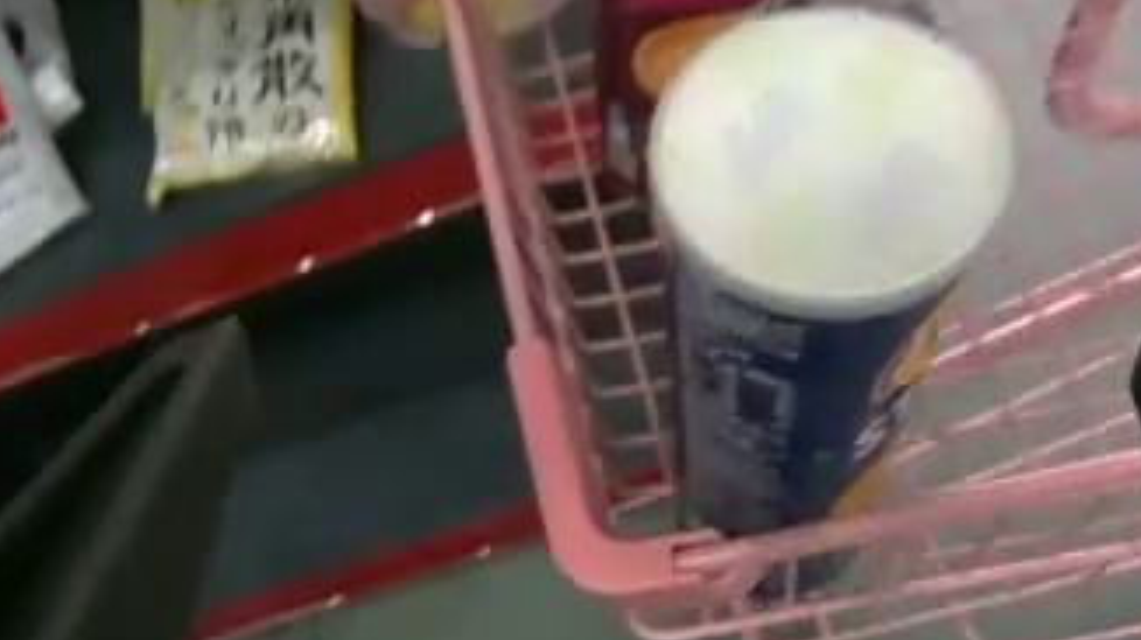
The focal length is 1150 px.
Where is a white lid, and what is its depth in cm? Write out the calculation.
Position in the image: (831, 141)
Edges: (652, 162), (1009, 162)
Size in the image = 1009 - 652 = 357 px
Real size ≈ 6.2 cm
Depth = focal length · real size / size in the image = 1150 · 6.2 / 357 = 20.0 cm
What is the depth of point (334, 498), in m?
1.028
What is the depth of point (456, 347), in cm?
103.1
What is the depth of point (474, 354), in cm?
102.4
